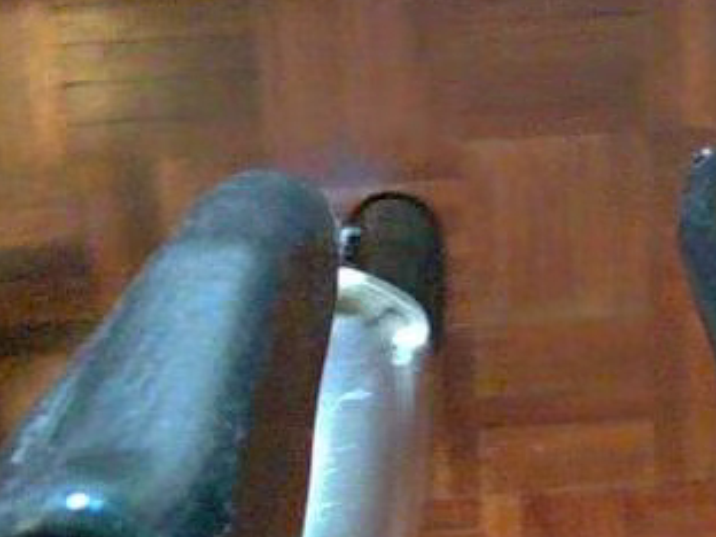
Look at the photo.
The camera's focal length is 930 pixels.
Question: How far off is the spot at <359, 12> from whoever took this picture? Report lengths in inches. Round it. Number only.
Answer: 25

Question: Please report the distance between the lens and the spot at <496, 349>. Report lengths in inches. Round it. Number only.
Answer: 27

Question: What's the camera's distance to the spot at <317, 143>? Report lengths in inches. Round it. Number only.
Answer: 26

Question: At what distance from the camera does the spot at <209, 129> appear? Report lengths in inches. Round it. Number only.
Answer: 27

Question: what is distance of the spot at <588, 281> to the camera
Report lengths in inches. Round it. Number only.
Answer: 26

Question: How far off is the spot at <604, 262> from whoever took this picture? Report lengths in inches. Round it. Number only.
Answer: 26

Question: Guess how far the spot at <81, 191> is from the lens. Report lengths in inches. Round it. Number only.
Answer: 27

